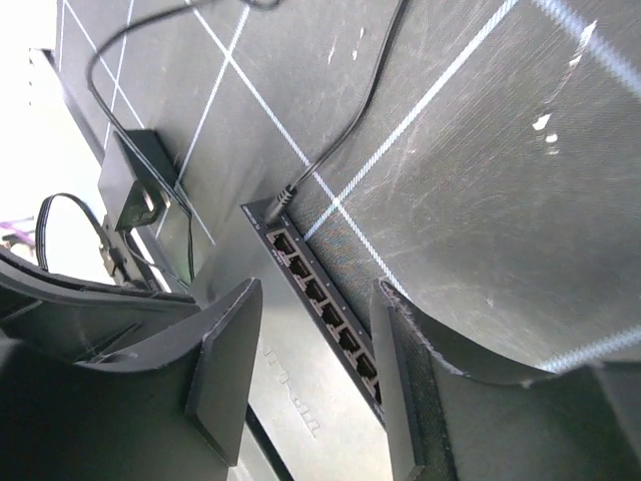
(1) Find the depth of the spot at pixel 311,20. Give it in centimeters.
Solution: Close to 16.8 centimeters.
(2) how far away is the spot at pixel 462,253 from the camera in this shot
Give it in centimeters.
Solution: Close to 15.1 centimeters.
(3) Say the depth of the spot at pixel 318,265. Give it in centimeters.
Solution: Around 20.4 centimeters.
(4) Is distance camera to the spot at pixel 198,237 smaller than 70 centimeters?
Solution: yep
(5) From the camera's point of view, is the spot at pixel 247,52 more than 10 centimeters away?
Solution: yep
